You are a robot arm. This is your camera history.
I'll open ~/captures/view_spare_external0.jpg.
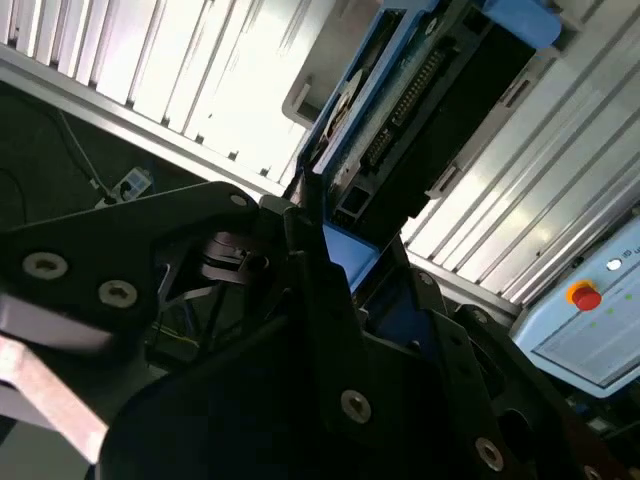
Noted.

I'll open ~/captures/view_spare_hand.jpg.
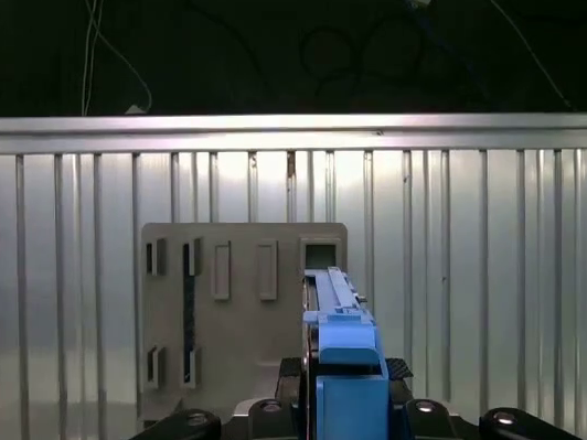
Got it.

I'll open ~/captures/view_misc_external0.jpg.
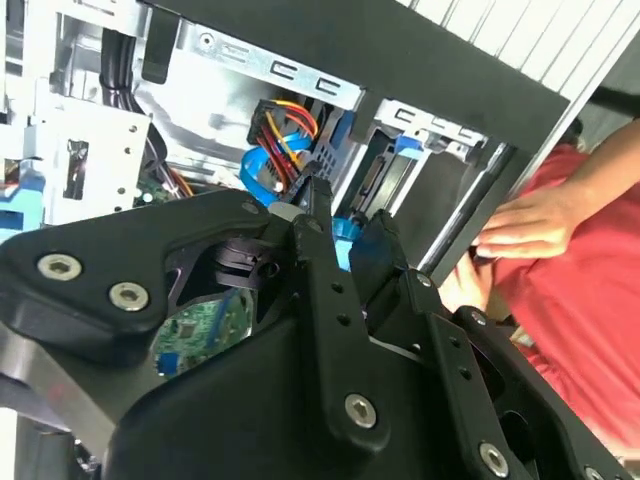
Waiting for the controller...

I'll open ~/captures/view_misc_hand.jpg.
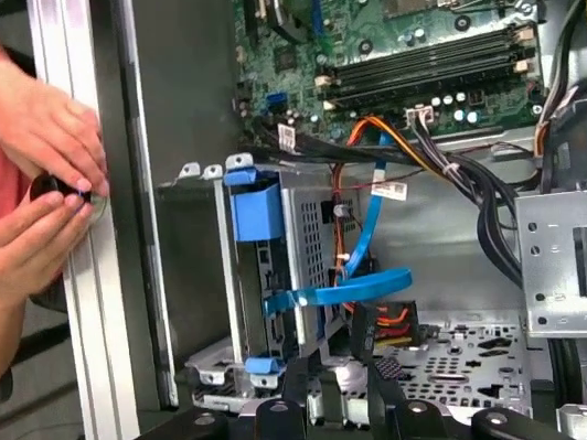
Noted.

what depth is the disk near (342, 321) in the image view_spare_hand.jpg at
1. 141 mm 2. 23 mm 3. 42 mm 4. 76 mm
1
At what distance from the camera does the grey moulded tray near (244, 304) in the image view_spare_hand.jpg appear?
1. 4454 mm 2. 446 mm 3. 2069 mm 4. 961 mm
2
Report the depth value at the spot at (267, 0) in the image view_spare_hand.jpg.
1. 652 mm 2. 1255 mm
2
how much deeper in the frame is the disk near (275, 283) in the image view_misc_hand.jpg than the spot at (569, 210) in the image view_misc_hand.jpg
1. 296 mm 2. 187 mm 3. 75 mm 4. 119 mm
3
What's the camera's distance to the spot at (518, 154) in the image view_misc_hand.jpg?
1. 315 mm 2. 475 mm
1
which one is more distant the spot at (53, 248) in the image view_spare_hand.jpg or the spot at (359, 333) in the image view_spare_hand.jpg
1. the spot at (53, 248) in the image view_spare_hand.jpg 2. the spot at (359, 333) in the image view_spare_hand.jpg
1
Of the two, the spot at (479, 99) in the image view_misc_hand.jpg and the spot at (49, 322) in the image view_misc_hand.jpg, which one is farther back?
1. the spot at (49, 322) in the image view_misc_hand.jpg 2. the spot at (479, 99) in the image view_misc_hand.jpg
1
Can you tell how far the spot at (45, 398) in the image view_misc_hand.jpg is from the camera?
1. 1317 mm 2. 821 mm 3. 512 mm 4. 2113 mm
1
